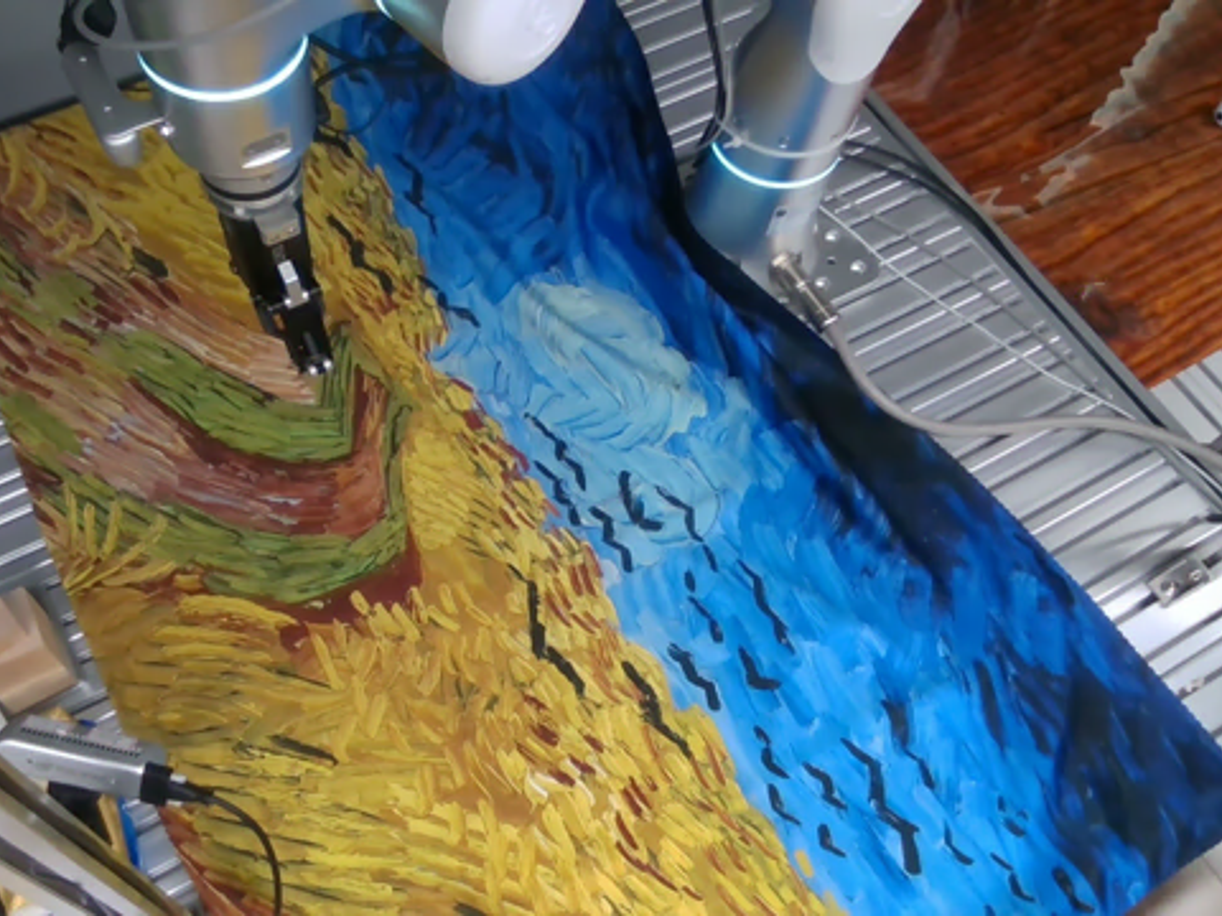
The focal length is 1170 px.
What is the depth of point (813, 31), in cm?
91.6
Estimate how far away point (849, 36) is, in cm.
91.3
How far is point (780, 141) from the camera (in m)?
1.031
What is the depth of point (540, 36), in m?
0.647
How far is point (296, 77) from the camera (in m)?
0.717
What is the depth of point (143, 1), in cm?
62.5
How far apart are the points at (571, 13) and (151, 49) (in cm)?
23.6
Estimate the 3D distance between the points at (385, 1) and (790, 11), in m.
0.415
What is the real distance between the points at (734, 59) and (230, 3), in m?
0.551
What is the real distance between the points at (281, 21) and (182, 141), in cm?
11.0
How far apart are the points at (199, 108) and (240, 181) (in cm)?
5.8
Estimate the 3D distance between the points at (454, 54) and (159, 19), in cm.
16.0
